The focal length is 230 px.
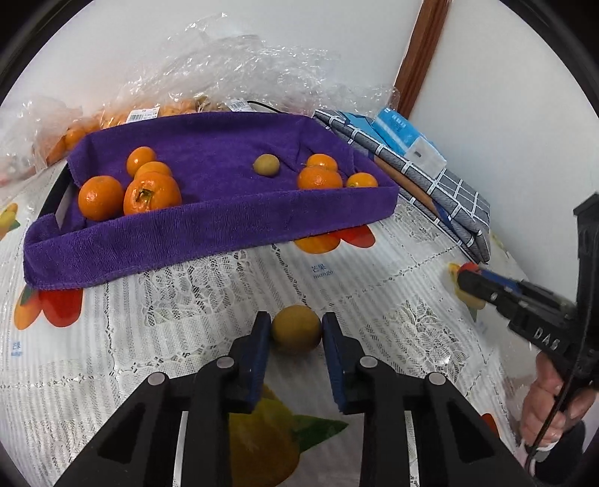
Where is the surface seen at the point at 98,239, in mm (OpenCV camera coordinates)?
(-112, -12, 95)

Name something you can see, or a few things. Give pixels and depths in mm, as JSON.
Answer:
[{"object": "small yellow-brown fruit", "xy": [296, 332], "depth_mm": 108}, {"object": "table", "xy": [393, 285], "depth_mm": 172}, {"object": "purple tray", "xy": [210, 225], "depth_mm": 132}]

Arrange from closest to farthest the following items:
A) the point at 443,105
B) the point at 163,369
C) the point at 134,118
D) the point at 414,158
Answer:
1. the point at 163,369
2. the point at 134,118
3. the point at 414,158
4. the point at 443,105

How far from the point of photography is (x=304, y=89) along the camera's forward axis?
0.37 metres

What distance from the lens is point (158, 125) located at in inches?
8.40

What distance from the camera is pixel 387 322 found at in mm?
147

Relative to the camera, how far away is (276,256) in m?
0.16

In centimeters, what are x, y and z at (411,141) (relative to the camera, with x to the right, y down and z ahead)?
(18.1, -18.4, 28.8)

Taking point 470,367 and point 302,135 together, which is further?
point 302,135

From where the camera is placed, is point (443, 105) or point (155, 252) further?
point (443, 105)

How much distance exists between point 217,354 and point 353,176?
7.65 inches

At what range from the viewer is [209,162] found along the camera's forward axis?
0.21 metres

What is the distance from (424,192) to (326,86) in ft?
1.11

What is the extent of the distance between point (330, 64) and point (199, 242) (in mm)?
531

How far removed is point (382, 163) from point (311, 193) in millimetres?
175

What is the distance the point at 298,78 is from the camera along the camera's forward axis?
361 mm

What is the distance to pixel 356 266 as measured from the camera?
0.18m

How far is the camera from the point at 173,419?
0.184ft
